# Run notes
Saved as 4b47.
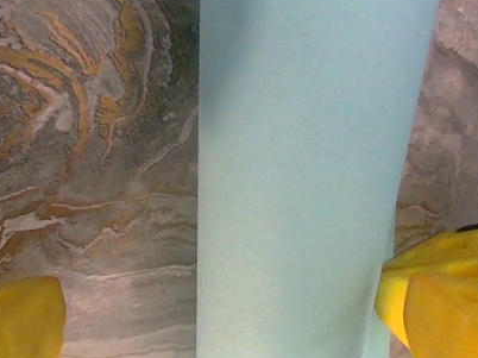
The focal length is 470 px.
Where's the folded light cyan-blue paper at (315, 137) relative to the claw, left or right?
right
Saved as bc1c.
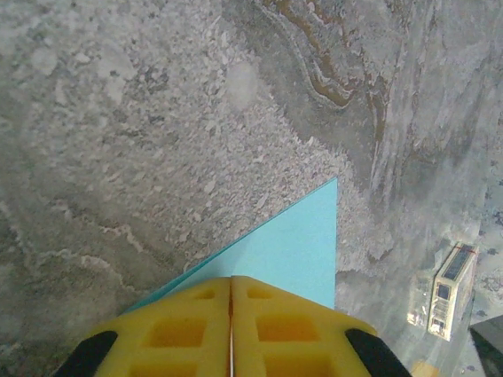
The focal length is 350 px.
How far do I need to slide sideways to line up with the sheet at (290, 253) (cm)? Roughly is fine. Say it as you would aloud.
two centimetres to the right
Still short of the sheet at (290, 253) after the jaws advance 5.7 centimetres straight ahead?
no
